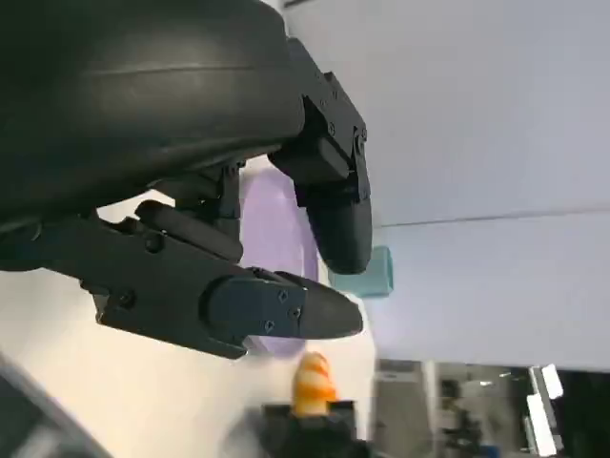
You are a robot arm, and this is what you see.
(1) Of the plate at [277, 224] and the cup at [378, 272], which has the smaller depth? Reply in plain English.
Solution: When the plate at [277, 224] and the cup at [378, 272] are compared by distance to the camera, the closer is the plate.
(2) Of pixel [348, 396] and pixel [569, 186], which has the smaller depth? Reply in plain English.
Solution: When pixel [348, 396] and pixel [569, 186] are compared by distance to the camera, the closer is pixel [569, 186].
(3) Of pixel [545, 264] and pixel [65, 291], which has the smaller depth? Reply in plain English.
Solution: When pixel [545, 264] and pixel [65, 291] are compared by distance to the camera, the closer is pixel [65, 291].
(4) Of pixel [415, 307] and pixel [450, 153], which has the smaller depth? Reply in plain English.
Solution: When pixel [415, 307] and pixel [450, 153] are compared by distance to the camera, the closer is pixel [450, 153].
